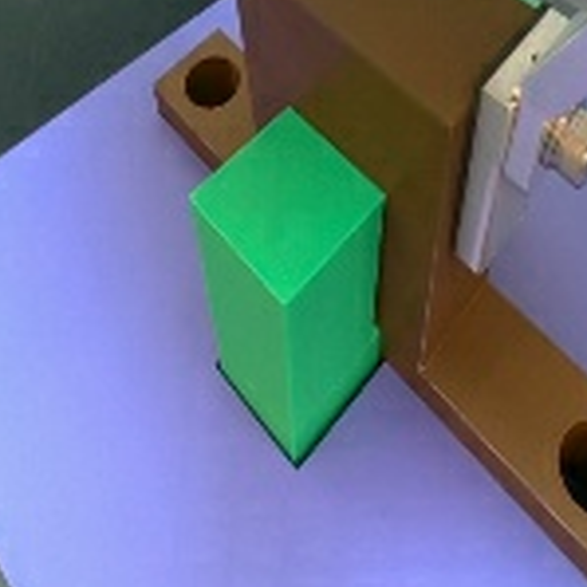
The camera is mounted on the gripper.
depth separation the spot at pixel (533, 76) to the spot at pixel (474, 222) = 2.2 cm.
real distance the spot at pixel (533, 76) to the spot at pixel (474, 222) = 2.8 cm.
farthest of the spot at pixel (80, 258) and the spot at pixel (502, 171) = The spot at pixel (80, 258).
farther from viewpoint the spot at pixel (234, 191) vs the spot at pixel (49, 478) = The spot at pixel (49, 478).
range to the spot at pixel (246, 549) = 15.3 cm.
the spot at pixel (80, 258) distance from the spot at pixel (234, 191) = 7.9 cm.
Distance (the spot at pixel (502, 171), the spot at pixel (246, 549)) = 9.1 cm.
